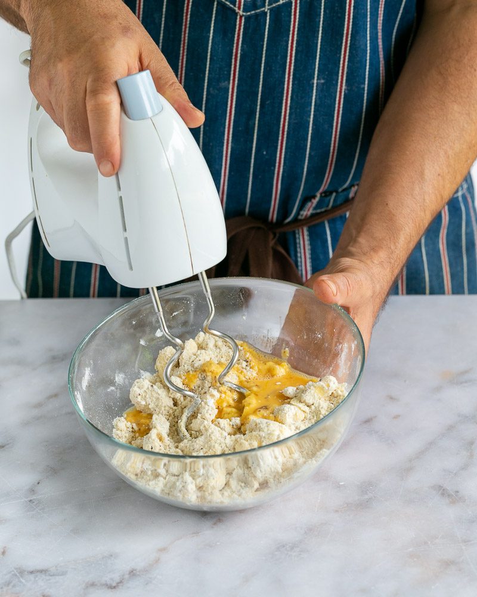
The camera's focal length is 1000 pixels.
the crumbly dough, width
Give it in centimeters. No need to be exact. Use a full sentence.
The real width of the crumbly dough is roughly 18 centimeters.

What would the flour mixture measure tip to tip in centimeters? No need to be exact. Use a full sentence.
The actual length of the flour mixture is close to 19 centimeters.

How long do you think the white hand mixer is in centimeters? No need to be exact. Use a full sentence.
Tip to tip, the white hand mixer measures about 29 centimeters.

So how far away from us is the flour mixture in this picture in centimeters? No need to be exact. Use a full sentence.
Looking through the camera, the flour mixture is about 83 centimeters away.

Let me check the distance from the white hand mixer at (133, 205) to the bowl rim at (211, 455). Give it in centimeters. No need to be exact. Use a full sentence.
The Euclidean distance from the white hand mixer at (133, 205) to the bowl rim at (211, 455) measures 19 centimeters.

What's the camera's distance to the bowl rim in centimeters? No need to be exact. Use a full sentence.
The scene depth at the bowl rim is 73 centimeters.

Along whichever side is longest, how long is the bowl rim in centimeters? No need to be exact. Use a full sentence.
The span of the bowl rim along its longest direction is 23 centimeters.

